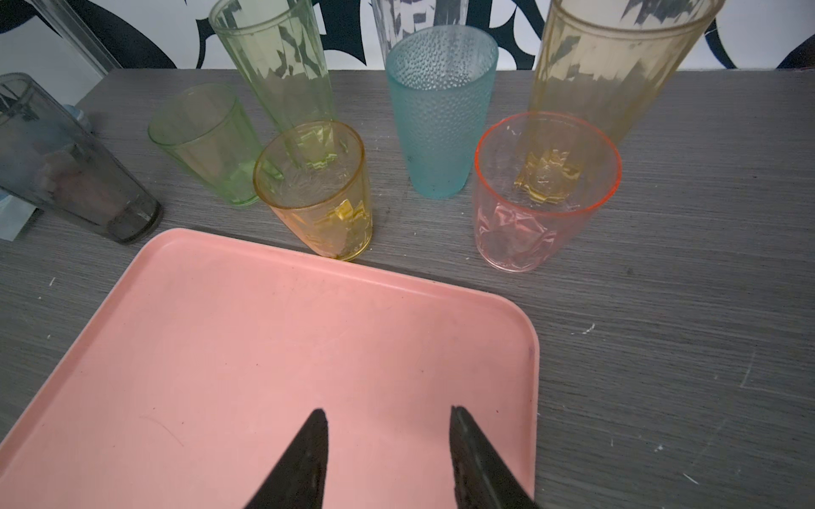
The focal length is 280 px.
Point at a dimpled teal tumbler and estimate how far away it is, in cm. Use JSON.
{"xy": [439, 66], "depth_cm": 23.5}
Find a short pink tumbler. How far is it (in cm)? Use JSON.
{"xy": [547, 161], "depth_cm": 21.5}
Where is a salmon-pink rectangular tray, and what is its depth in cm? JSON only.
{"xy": [236, 334], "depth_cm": 24.7}
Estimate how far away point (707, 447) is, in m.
0.172
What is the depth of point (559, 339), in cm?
21.1
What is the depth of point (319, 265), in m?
0.263
